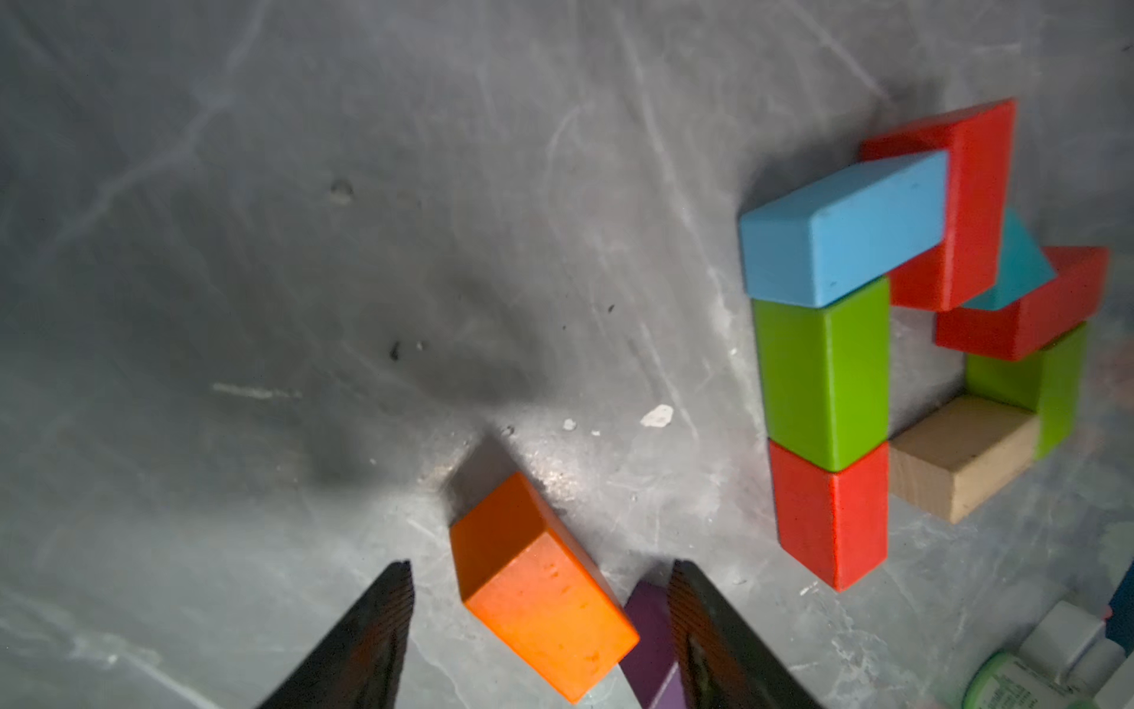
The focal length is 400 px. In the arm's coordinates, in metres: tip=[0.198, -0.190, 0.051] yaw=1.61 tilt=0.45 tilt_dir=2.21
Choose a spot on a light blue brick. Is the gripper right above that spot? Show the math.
Light blue brick: at (848, 227)
Going straight down, the gripper lands at: (539, 547)
Gap right in the image ≈ 0.098 m
Gap up in the image ≈ 0.079 m
Image right, in the arm's axes = (cos(yaw), sin(yaw)) = (cos(1.61), sin(1.61)) = (-0.039, 0.999)
Image up, in the arm's axes = (-sin(yaw), cos(yaw)) = (-0.999, -0.039)
Move = gap right * image right + gap up * image up = 0.098 * (-0.039, 0.999) + 0.079 * (-0.999, -0.039) = (-0.083, 0.095) m
Goal = tip + move = (0.198, -0.190) + (-0.083, 0.095) = (0.115, -0.095) m
Length of the move = sqrt((-0.083)^2 + 0.095^2) = 0.126 m
Lined up (within 0.02 m)? 0.126 >= 0.02, so no
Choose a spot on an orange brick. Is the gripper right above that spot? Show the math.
Orange brick: at (537, 592)
Going straight down, the gripper lands at: (539, 547)
Gap right in the image ≈ -0.001 m
Gap up in the image ≈ -0.013 m
Image right, in the arm's axes = (cos(yaw), sin(yaw)) = (cos(1.61), sin(1.61)) = (-0.039, 0.999)
Image up, in the arm's axes = (-sin(yaw), cos(yaw)) = (-0.999, -0.039)
Move = gap right * image right + gap up * image up = -0.001 * (-0.039, 0.999) + (-0.013) * (-0.999, -0.039) = (0.013, 0.000) m
Goal = tip + move = (0.198, -0.190) + (0.013, 0.000) = (0.211, -0.190) m
Length of the move = sqrt(0.013^2 + 0.000^2) = 0.013 m
Lined up (within 0.02 m)? 0.013 < 0.02, so yes
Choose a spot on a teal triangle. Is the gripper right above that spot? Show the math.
Teal triangle: at (1025, 269)
Going straight down, the gripper lands at: (539, 547)
Gap right in the image ≈ 0.198 m
Gap up in the image ≈ 0.066 m
Image right, in the arm's axes = (cos(yaw), sin(yaw)) = (cos(1.61), sin(1.61)) = (-0.039, 0.999)
Image up, in the arm's axes = (-sin(yaw), cos(yaw)) = (-0.999, -0.039)
Move = gap right * image right + gap up * image up = 0.198 * (-0.039, 0.999) + 0.066 * (-0.999, -0.039) = (-0.074, 0.195) m
Goal = tip + move = (0.198, -0.190) + (-0.074, 0.195) = (0.124, 0.005) m
Length of the move = sqrt((-0.074)^2 + 0.195^2) = 0.209 m
Lined up (within 0.02 m)? 0.209 >= 0.02, so no
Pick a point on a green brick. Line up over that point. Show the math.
Green brick: at (824, 348)
Going straight down, the gripper lands at: (539, 547)
Gap right in the image ≈ 0.099 m
Gap up in the image ≈ 0.043 m
Image right, in the arm's axes = (cos(yaw), sin(yaw)) = (cos(1.61), sin(1.61)) = (-0.039, 0.999)
Image up, in the arm's axes = (-sin(yaw), cos(yaw)) = (-0.999, -0.039)
Move = gap right * image right + gap up * image up = 0.099 * (-0.039, 0.999) + 0.043 * (-0.999, -0.039) = (-0.047, 0.097) m
Goal = tip + move = (0.198, -0.190) + (-0.047, 0.097) = (0.151, -0.093) m
Length of the move = sqrt((-0.047)^2 + 0.097^2) = 0.108 m
Lined up to begin with (within 0.02 m)? 0.108 >= 0.02, so no
